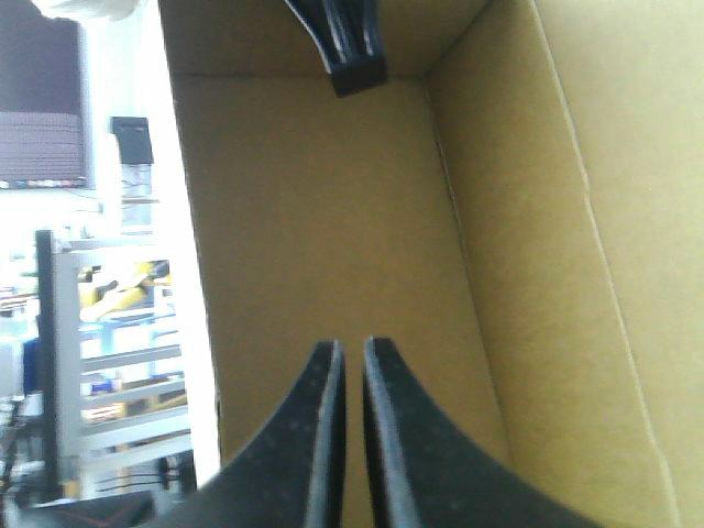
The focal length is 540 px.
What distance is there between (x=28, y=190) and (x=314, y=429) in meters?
3.614

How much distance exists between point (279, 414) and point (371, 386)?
0.060 feet

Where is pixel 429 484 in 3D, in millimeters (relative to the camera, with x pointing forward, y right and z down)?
(66, 10, 30)

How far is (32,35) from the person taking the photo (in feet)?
9.507

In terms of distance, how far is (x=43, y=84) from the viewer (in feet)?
9.879

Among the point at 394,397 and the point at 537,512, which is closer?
the point at 537,512

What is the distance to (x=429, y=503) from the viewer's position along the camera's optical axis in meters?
0.062

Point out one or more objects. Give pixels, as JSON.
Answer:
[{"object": "box floor", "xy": [308, 198]}]

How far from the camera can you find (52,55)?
2.966m

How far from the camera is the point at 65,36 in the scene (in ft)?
9.681

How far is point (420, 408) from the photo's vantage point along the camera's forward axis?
8.7cm

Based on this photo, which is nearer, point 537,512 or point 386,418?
point 537,512

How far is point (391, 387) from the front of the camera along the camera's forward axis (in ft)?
0.307

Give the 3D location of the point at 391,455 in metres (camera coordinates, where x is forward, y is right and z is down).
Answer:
(0.075, 0.006, 0.030)

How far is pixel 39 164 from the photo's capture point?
10.369 ft
